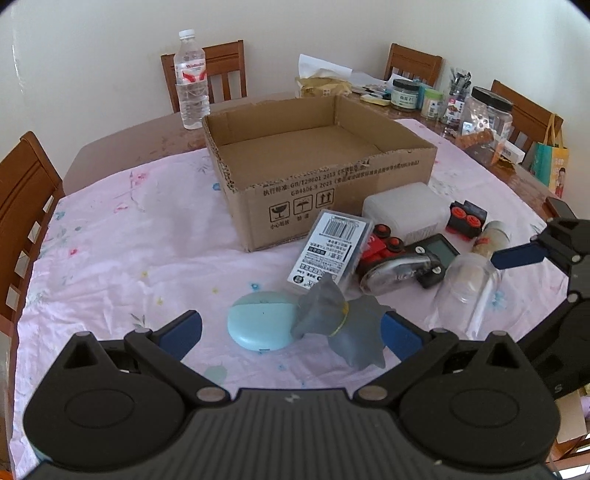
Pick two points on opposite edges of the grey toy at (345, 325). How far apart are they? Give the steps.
Real size ≈ 4.1 cm
Edge pixels: (333, 351), (358, 298)
Apparent size = √((358 - 333)² + (351 - 298)²) = 59 px
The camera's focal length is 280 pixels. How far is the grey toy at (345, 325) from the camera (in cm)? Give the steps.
Depth = focal length × real size / apparent size = 280 × 4.1 / 59 = 19.5 cm
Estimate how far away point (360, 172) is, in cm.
26.2
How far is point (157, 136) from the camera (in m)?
0.517
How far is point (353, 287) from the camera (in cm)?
24.3
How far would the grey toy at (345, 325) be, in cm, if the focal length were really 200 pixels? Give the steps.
Depth = focal length × real size / apparent size = 200 × 4.1 / 59 = 13.9 cm
